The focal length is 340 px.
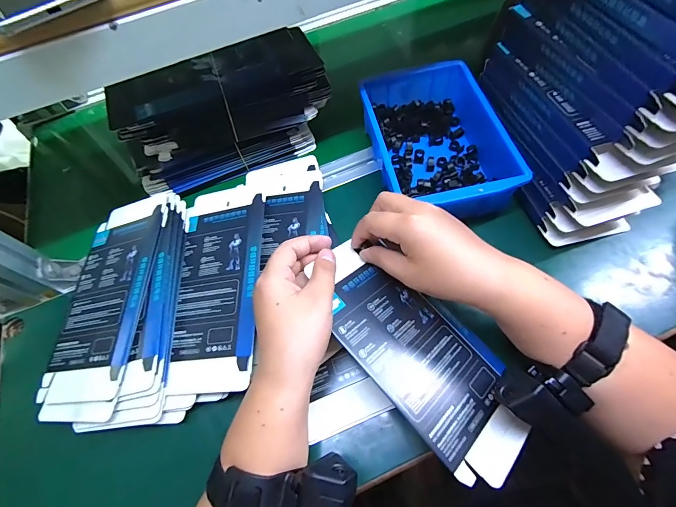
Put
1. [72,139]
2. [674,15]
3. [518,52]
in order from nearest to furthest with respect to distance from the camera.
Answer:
[674,15]
[518,52]
[72,139]

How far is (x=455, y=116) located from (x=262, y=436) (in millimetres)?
434

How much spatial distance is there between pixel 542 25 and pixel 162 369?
1.563 feet

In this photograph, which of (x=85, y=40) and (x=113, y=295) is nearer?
(x=85, y=40)

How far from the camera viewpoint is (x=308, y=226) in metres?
0.374

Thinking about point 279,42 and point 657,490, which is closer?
point 657,490

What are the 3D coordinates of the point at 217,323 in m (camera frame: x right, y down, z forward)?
(-0.116, 0.067, 0.324)

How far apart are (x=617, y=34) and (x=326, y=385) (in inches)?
14.43

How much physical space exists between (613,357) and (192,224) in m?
0.409

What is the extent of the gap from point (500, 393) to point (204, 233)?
1.069ft

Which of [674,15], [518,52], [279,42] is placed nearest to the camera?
[674,15]

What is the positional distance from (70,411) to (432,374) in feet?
1.115

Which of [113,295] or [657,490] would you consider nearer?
[657,490]

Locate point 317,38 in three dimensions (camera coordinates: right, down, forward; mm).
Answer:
(-41, -439, 692)

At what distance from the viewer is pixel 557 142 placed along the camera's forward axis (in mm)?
323

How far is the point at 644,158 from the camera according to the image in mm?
277

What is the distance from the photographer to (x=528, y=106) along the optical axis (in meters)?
0.347

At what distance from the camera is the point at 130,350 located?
317 millimetres

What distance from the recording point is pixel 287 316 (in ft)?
0.831

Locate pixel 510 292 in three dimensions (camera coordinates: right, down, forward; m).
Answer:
(0.127, 0.029, 0.250)

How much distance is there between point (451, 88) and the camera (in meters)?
0.445

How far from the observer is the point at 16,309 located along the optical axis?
1.311 ft

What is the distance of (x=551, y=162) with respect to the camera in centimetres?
33.6
